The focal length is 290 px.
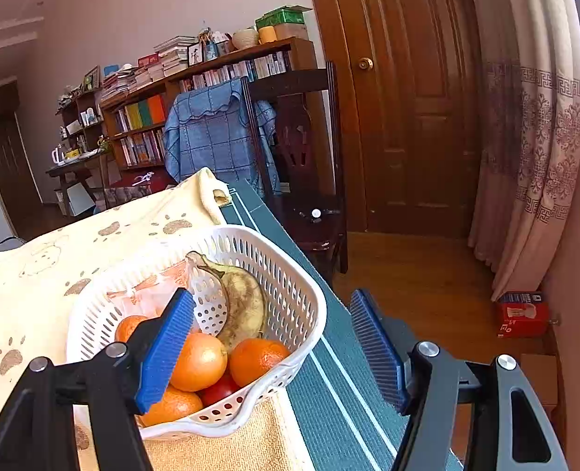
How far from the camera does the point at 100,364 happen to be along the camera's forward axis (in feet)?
0.20

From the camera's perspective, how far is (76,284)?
11.93 inches

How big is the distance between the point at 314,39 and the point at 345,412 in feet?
4.94

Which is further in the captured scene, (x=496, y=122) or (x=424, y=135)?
(x=424, y=135)

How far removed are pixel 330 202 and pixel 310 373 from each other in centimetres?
98.6

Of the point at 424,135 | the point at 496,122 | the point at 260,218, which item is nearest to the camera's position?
the point at 260,218

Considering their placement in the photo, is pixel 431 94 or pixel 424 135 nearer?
pixel 431 94

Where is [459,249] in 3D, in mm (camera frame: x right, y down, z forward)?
(893, 82, 1332)

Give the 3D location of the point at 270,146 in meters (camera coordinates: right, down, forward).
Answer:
(-0.086, -0.397, 1.246)

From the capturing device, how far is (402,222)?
5.029 ft

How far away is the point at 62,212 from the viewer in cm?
271.2

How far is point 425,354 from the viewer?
0.236 ft

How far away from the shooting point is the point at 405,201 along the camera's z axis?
1467 millimetres

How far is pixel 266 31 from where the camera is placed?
1.07m

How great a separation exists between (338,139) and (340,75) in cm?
44.3

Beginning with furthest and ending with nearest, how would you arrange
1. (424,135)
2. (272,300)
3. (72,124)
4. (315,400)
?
1. (72,124)
2. (424,135)
3. (272,300)
4. (315,400)

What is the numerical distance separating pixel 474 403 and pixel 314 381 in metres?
0.15

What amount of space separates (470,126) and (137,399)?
1516mm

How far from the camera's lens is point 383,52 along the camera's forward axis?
3.677 ft

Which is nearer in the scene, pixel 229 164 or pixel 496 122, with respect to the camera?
pixel 496 122

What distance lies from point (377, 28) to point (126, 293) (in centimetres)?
144.7

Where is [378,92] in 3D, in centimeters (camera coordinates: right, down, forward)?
(44.6, -68.8, 124.0)

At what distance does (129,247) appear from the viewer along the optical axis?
14.24 inches
